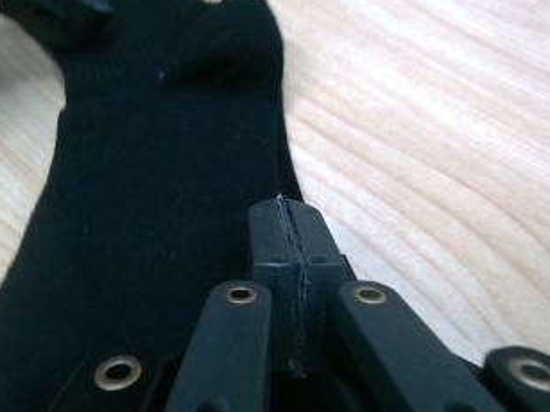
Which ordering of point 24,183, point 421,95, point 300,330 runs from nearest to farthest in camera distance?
point 300,330, point 24,183, point 421,95

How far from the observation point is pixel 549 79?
0.170 meters

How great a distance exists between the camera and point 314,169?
146 millimetres

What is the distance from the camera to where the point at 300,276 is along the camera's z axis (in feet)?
0.260

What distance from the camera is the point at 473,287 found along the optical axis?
12.2cm

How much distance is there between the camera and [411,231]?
5.20 inches

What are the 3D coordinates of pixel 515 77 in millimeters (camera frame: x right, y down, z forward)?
(100, -54, 170)

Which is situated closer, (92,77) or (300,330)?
(300,330)

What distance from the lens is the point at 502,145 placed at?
0.496 feet

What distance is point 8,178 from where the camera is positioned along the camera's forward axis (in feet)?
0.473

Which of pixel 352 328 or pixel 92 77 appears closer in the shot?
pixel 352 328

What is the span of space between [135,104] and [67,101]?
0.104 ft

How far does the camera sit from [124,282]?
100 mm

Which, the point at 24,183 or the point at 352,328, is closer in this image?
the point at 352,328

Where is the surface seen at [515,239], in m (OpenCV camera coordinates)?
(0.077, 0.011, 0.131)

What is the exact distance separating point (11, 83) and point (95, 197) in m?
0.098

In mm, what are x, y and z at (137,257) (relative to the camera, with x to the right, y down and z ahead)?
(-39, 14, 107)

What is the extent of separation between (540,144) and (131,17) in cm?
18.3

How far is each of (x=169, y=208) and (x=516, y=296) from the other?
0.356 feet

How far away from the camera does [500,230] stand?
132mm

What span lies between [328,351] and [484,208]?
8.7 cm

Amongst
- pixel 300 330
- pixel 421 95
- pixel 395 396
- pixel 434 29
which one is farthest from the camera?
pixel 434 29
